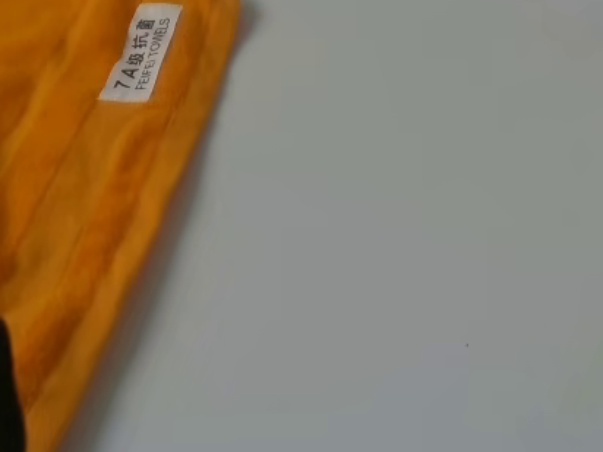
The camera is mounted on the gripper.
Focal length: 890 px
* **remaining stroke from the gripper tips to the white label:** 14.1 inches
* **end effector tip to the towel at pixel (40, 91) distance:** 15.8 inches
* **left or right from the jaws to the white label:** left
